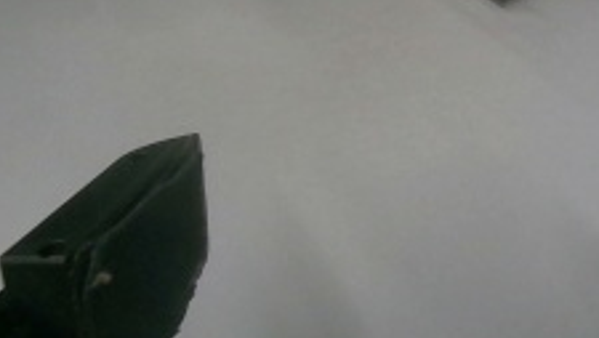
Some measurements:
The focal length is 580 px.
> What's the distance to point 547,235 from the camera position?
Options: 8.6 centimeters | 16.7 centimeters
16.7 centimeters
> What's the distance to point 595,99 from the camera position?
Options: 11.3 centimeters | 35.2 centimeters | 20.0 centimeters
20.0 centimeters
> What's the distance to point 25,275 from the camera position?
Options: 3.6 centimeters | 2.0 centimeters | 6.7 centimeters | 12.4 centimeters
6.7 centimeters
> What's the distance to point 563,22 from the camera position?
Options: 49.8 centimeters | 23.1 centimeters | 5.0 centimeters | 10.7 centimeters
23.1 centimeters
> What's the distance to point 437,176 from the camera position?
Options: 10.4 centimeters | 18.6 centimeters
18.6 centimeters
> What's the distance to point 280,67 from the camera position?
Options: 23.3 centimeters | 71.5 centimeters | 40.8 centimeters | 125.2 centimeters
23.3 centimeters
